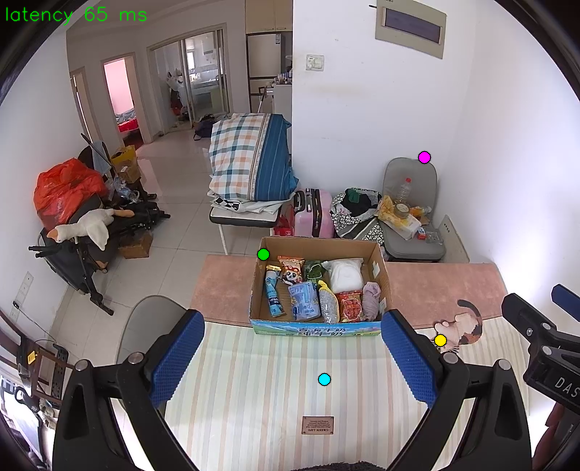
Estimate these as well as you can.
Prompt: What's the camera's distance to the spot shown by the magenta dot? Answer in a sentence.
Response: The depth of the spot shown by the magenta dot is 1.102 metres.

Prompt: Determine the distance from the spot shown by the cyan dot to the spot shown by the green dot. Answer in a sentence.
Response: The 3D distance between the spot shown by the cyan dot and the spot shown by the green dot comes to 0.375 metres.

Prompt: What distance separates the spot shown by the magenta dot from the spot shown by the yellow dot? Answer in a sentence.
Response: Going straight from the spot shown by the magenta dot to the spot shown by the yellow dot covers 1.071 metres.

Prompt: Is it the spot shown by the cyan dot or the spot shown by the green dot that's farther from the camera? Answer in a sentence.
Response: Of the pair the spot shown by the cyan dot and the spot shown by the green dot, the one farther out is the spot shown by the green dot.

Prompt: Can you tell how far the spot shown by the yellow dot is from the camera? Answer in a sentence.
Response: From the lens, the spot shown by the yellow dot is about 0.511 metres away.

